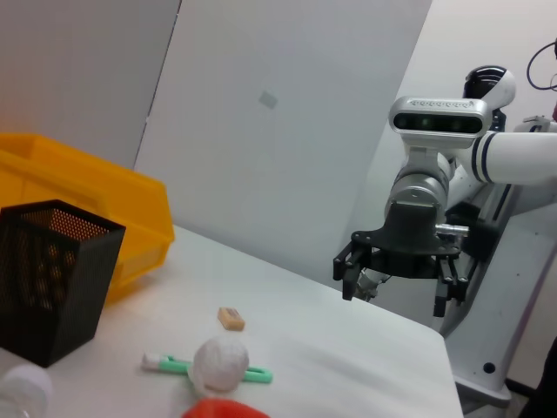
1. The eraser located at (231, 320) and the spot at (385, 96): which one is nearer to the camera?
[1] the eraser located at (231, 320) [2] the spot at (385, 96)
[1] the eraser located at (231, 320)
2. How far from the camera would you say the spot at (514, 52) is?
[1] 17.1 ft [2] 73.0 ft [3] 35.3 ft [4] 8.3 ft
[4] 8.3 ft
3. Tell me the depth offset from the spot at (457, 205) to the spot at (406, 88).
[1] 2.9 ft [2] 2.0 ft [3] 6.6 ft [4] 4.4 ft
[2] 2.0 ft
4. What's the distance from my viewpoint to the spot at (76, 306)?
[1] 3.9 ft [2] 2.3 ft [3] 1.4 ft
[3] 1.4 ft
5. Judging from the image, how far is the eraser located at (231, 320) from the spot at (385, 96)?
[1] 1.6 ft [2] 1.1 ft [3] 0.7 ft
[1] 1.6 ft
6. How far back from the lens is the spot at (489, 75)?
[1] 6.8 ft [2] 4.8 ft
[1] 6.8 ft
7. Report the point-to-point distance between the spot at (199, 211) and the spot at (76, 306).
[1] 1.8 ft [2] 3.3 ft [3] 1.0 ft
[1] 1.8 ft
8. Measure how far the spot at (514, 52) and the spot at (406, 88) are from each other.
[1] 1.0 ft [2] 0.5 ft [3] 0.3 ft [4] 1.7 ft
[4] 1.7 ft
